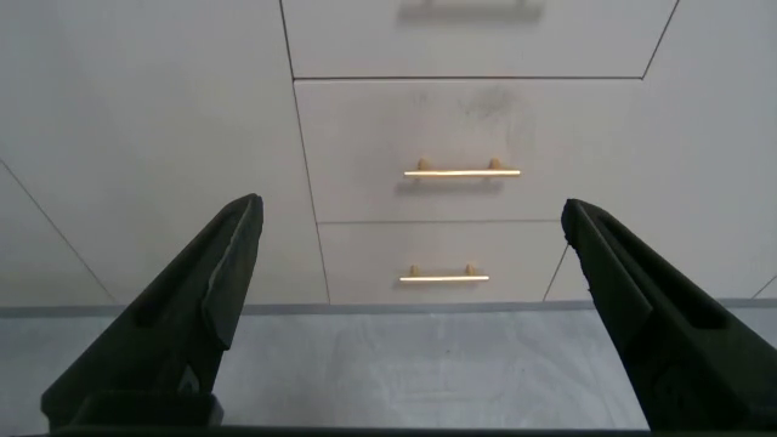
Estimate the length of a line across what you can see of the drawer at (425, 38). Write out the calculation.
Physical size ≈ 39.1 cm
Edge pixels: (288, 38), (659, 38)
Size in pixels = 659 − 288 = 371 px
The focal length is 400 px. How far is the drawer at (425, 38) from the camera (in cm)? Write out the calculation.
Depth = focal length × physical size ÷ size in pixels = 400 × 39.1 ÷ 371 = 42.2 cm
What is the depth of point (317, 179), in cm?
53.0
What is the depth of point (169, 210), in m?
0.57
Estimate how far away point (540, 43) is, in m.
0.41
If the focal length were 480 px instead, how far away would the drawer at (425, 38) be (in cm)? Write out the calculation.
Depth = focal length × physical size ÷ size in pixels = 480 × 39.1 ÷ 371 = 50.6 cm
